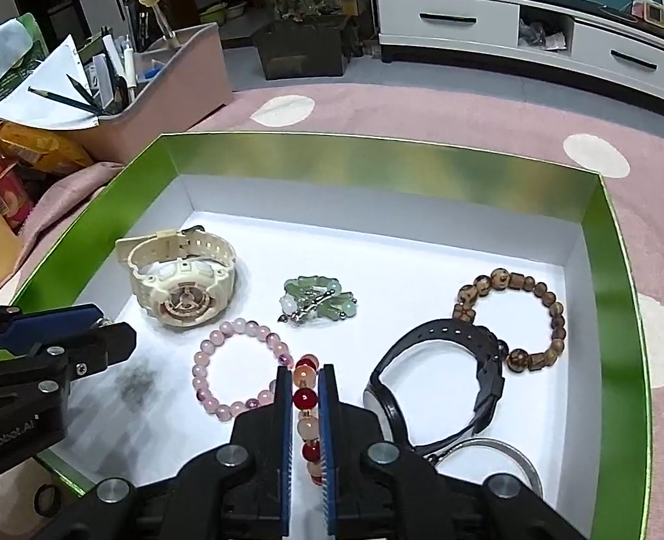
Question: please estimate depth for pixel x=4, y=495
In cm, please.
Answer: Approximately 14.7 cm.

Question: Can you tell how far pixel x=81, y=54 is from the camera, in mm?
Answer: Depth: 369 mm.

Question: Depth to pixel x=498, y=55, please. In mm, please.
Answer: The depth is 1376 mm.

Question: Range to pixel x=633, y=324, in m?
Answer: Pixel x=633, y=324 sits about 0.113 m away.

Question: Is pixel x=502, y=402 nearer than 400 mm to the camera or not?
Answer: yes

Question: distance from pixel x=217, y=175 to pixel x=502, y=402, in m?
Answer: About 0.222 m.

